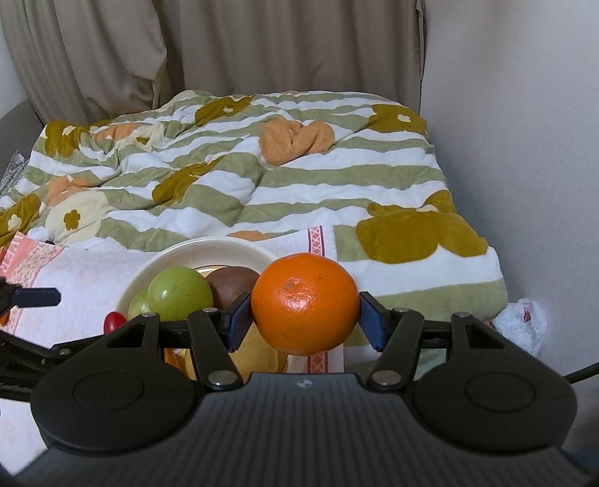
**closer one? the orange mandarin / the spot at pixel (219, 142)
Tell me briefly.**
The orange mandarin sits closer.

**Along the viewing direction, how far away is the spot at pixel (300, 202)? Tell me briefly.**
Roughly 639 mm.

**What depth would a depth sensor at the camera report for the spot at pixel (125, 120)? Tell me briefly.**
I'd estimate 1039 mm.

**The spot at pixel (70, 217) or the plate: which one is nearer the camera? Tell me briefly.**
Closer: the plate

